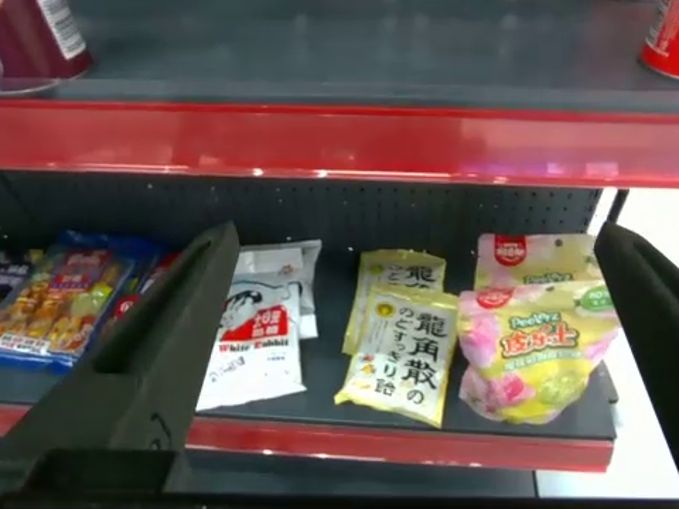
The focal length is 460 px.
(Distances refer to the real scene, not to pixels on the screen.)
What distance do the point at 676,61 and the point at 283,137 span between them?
229 mm

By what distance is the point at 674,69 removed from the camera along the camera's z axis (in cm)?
25.5

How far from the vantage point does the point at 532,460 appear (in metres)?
0.55

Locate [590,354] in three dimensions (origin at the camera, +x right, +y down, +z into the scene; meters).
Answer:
(0.271, 0.108, 0.484)

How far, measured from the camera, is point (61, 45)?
11.15 inches

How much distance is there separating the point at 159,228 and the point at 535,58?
664 mm

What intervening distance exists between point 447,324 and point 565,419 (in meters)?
0.18

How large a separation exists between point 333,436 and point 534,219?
0.42 m

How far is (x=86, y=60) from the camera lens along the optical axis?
0.31 meters

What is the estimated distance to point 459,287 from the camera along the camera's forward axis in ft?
2.26

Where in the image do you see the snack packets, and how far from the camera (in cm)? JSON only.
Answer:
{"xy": [402, 354], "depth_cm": 60.3}

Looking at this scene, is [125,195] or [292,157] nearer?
[292,157]

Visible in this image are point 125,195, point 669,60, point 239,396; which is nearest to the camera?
point 669,60

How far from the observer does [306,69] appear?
0.29m

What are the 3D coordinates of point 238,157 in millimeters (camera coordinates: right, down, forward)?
(-58, -56, 275)

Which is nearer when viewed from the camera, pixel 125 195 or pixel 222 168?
pixel 222 168

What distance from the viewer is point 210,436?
59.8 centimetres

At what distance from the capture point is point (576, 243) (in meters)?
0.48
